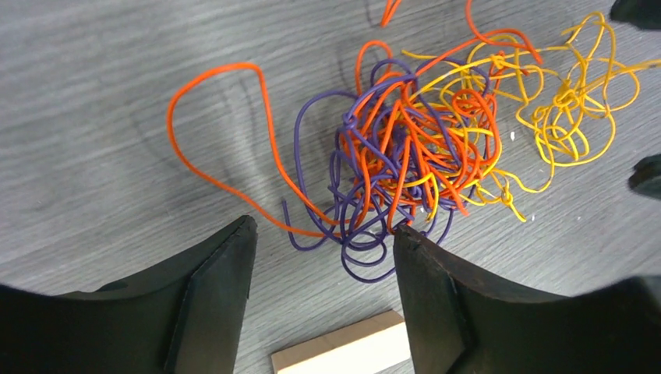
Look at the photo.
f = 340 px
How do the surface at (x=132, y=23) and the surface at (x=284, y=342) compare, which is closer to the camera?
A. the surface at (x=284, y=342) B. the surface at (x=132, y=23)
B
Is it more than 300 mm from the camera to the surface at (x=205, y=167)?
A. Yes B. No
B
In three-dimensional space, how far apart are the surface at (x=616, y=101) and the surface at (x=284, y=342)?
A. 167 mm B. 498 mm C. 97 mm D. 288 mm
D
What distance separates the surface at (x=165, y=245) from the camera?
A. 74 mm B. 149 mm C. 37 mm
B
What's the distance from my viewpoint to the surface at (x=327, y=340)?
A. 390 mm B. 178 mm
B
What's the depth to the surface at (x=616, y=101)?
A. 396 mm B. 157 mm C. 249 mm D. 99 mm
C
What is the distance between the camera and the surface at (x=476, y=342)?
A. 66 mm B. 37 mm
A
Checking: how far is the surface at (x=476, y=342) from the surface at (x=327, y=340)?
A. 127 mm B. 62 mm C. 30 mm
A
